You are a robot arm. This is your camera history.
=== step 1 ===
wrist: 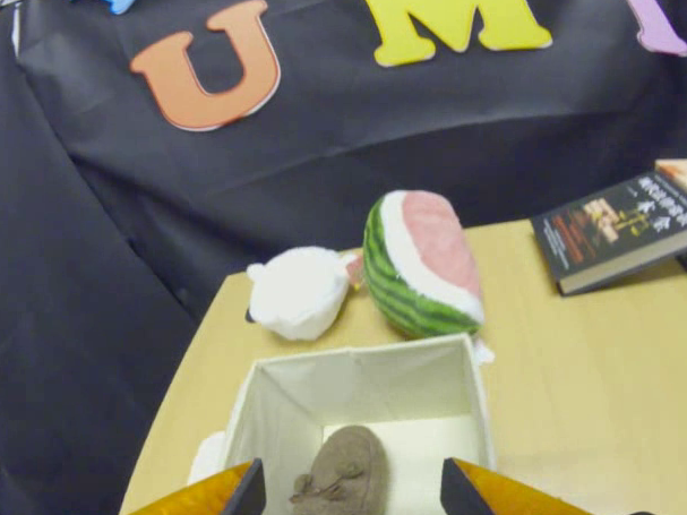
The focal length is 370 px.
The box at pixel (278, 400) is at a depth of 293 millimetres.
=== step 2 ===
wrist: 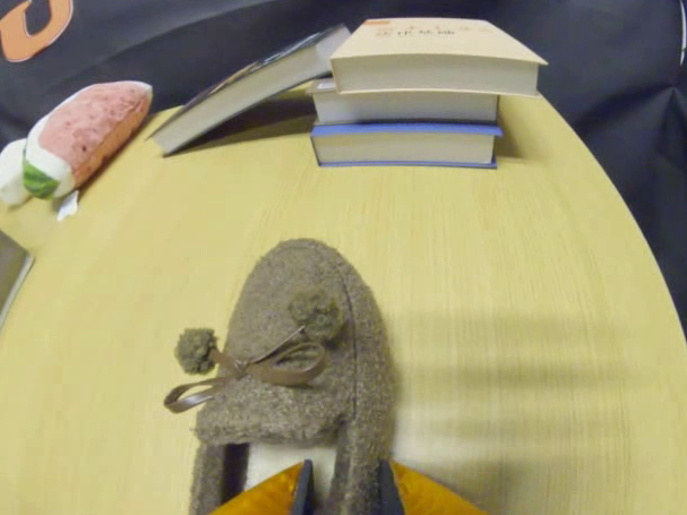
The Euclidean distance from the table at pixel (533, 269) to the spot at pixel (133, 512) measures 315 millimetres.
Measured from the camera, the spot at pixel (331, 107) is 307 millimetres away.
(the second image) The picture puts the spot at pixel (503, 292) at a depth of 208 millimetres.
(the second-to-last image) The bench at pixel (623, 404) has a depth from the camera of 274 millimetres.
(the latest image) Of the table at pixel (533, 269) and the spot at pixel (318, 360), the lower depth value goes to the spot at pixel (318, 360).
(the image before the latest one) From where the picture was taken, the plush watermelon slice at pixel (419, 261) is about 415 millimetres away.
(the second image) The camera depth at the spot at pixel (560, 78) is 547 millimetres.
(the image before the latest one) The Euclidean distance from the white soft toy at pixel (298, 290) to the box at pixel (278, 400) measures 220 millimetres.
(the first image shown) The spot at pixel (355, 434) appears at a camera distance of 313 millimetres.
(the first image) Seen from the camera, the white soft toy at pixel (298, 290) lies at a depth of 494 millimetres.
